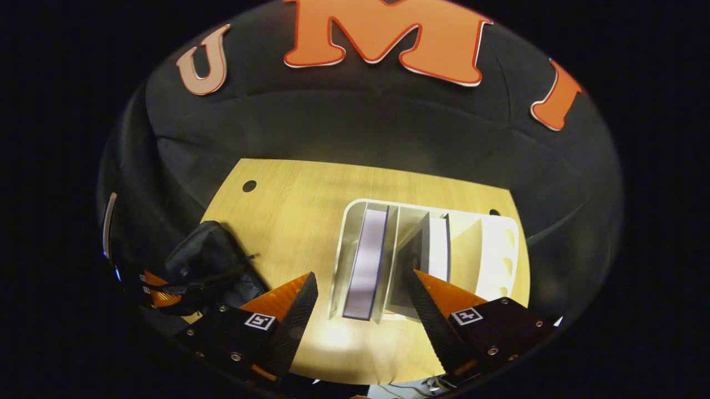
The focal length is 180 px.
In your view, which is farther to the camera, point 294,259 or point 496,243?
point 294,259

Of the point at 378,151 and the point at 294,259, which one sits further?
the point at 378,151

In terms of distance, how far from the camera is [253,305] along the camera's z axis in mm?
82

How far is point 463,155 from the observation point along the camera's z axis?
15.62 inches

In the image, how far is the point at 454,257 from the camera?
13.55 inches

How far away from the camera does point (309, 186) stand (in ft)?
1.74

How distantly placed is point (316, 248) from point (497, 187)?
672mm

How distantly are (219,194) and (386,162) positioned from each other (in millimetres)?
607

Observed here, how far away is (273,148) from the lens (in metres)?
0.52

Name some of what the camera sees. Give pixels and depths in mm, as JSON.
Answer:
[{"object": "cream plastic bookshelf", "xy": [493, 249], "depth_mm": 250}]

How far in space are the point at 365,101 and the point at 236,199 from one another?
1.688 ft

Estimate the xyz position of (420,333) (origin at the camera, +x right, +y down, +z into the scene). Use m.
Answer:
(0.147, 0.335, 0.281)

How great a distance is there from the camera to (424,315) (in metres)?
0.10

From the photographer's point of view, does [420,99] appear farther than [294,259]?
No

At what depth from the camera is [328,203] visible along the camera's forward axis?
49.5 cm

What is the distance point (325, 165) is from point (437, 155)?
1.173 feet

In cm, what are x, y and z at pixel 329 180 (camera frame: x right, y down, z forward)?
(-8.4, -8.4, 54.5)

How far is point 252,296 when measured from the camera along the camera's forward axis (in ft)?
1.02
